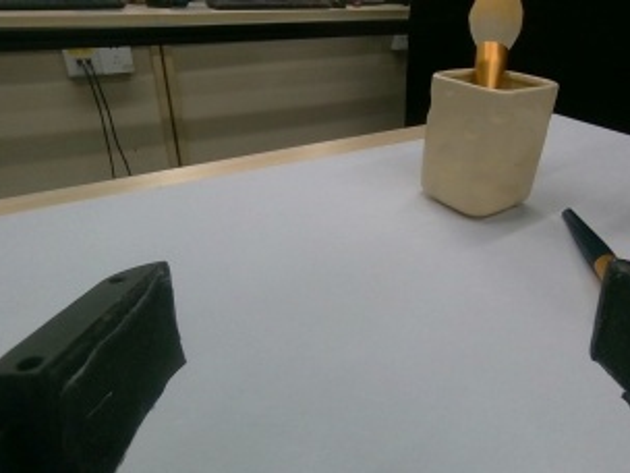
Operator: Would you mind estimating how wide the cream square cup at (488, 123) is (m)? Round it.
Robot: ~0.10 meters
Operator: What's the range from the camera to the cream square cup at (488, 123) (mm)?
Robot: ~341 millimeters
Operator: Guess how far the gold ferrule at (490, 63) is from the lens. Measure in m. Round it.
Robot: ~0.38 meters
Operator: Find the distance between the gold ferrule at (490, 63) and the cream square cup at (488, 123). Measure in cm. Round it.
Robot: ~8 centimeters
